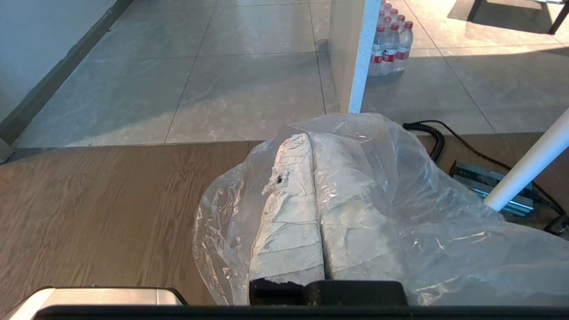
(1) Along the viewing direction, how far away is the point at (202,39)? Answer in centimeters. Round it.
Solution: 156
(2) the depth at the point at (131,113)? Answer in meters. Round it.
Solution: 1.16
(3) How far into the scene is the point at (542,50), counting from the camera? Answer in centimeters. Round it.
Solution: 139
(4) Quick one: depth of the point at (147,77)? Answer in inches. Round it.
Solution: 53
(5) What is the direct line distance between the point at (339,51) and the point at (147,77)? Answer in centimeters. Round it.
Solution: 89
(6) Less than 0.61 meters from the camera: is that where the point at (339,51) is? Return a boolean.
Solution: False
